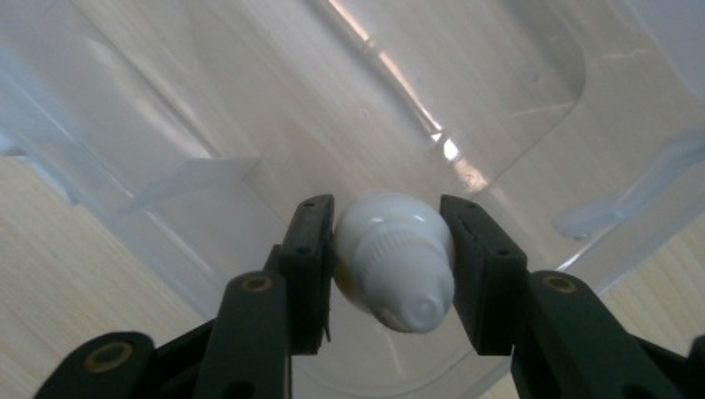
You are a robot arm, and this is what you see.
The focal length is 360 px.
need width of the ribbed cap
A) 1.4 inches
B) 0.7 inches
C) 5.2 inches
D) 2.7 inches
-> B
What is the depth value of the ribbed cap?
A) 2.9 inches
B) 0.8 inches
C) 1.3 inches
D) 1.9 inches
-> A
